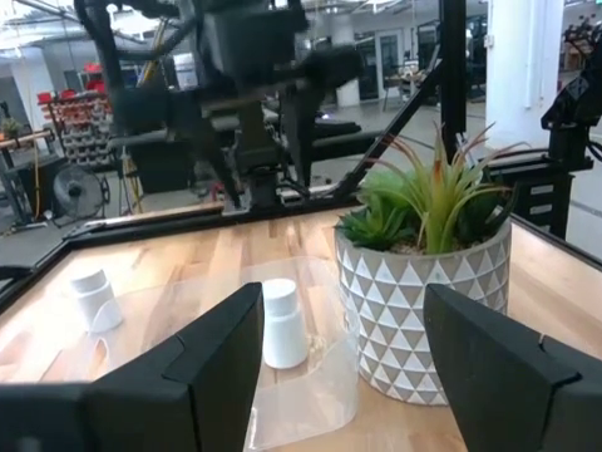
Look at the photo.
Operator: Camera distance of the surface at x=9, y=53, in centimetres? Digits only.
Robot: 393.1
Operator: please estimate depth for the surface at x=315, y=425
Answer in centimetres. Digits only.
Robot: 31.3
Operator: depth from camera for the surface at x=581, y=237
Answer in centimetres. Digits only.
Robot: 225.2
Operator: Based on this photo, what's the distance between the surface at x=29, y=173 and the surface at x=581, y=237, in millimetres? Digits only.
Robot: 4175
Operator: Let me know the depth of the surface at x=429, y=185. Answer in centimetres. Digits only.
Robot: 27.2
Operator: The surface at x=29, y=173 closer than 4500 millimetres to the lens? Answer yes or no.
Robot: yes
